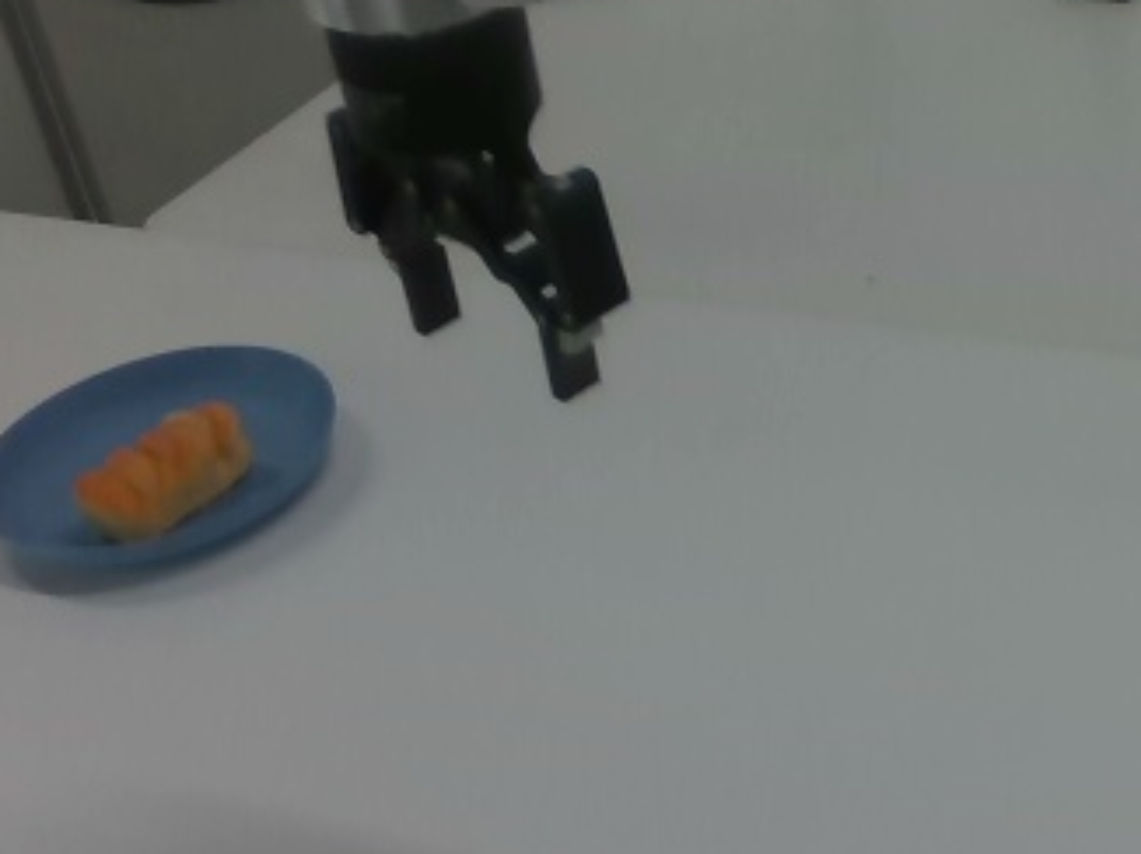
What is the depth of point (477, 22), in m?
0.796
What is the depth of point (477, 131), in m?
0.801
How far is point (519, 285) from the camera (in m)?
0.837
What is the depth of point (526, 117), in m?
0.816
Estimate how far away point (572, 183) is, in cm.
80.6
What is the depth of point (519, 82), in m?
0.808
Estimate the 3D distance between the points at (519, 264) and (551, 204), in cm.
4.4
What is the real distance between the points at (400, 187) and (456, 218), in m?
0.034
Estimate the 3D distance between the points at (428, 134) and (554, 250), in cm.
6.3
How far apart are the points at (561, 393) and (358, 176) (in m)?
0.128
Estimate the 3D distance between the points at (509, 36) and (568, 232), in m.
0.076
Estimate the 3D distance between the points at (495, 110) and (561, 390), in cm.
12.1
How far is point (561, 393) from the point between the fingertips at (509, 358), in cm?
5.0
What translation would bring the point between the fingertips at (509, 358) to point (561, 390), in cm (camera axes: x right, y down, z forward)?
2.8, 1.4, -3.9
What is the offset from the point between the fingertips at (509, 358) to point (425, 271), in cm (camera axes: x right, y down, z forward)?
-3.7, -3.8, 0.7
